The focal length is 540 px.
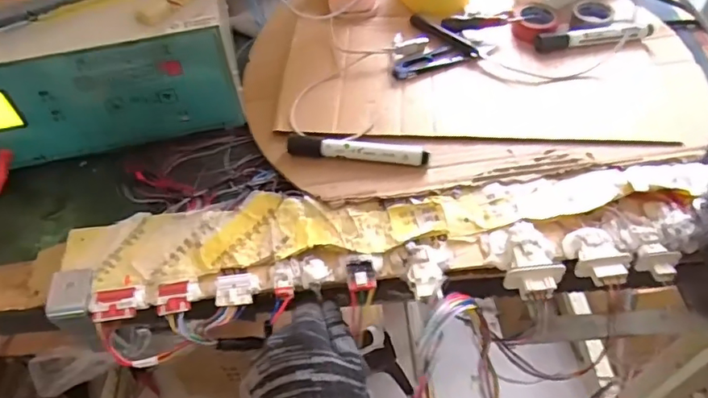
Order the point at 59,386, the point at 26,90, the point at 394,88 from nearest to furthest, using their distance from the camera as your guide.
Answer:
the point at 26,90 → the point at 394,88 → the point at 59,386

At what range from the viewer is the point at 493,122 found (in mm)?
522

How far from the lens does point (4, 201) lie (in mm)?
507

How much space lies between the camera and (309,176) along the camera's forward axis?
0.50 meters

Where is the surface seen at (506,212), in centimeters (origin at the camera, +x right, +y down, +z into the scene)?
(13.0, 1.1, 45.7)

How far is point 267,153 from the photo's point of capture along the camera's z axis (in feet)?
1.70

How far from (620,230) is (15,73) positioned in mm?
523

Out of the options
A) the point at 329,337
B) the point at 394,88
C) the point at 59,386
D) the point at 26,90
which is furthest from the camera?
the point at 59,386

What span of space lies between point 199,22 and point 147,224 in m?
0.18

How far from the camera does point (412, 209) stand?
0.46 m

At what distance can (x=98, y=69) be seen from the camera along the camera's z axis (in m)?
0.47

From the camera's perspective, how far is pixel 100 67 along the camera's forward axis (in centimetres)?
46.7

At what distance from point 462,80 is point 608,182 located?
182mm

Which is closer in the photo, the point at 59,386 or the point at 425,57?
the point at 425,57

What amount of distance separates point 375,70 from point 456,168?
0.511ft

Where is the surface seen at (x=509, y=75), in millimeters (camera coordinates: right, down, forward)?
(163, -130, 565)

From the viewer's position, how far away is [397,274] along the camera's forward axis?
0.43 metres

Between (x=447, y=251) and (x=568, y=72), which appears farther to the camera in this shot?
(x=568, y=72)

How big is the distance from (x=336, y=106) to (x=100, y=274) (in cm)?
26.7

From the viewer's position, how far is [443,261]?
0.44m

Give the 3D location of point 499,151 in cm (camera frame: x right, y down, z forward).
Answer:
(13.6, -4.5, 50.2)

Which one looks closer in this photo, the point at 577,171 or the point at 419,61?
the point at 577,171

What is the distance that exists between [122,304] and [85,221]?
0.12m
